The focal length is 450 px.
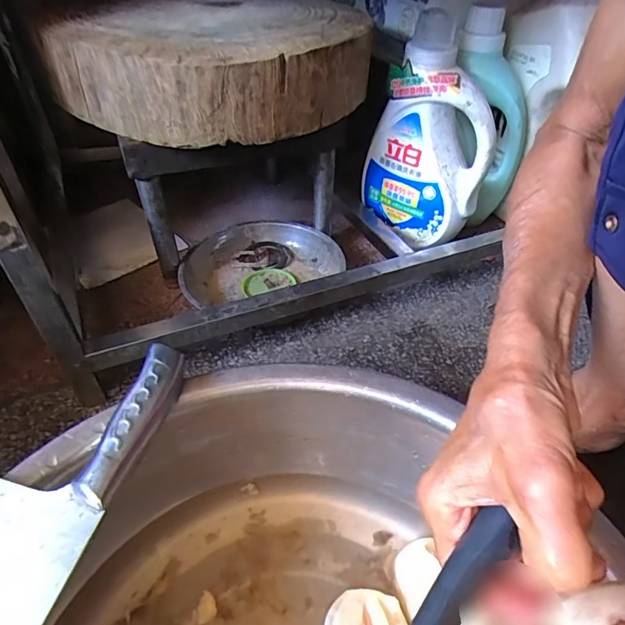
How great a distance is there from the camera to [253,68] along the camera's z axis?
1.399 feet

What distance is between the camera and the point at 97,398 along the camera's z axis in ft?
1.57

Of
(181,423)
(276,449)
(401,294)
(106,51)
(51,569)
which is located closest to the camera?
(51,569)

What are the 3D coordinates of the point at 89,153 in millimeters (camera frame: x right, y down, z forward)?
(-377, -268, 779)

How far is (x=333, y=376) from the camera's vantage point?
1.189 feet

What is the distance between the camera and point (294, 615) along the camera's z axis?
0.34 metres

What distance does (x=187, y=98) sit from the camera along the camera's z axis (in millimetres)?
432

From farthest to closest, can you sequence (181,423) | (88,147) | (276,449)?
1. (88,147)
2. (276,449)
3. (181,423)

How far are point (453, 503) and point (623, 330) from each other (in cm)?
18.7

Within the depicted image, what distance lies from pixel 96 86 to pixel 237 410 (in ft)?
1.19

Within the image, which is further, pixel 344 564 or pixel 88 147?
pixel 88 147

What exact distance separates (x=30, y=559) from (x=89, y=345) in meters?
0.23

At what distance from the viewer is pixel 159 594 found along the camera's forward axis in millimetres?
344

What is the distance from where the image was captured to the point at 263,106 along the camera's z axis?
456 millimetres

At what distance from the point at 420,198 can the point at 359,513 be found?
0.43 meters

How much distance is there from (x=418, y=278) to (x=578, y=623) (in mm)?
506

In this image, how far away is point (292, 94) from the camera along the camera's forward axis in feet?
1.51

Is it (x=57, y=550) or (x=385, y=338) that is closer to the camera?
(x=57, y=550)

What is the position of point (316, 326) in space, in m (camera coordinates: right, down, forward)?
(0.005, 0.018, 0.575)

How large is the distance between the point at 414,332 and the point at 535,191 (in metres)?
0.30

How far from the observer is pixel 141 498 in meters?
0.35

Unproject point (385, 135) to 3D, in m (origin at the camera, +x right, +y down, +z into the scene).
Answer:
(0.101, -0.244, 0.623)

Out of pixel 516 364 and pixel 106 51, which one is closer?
pixel 516 364
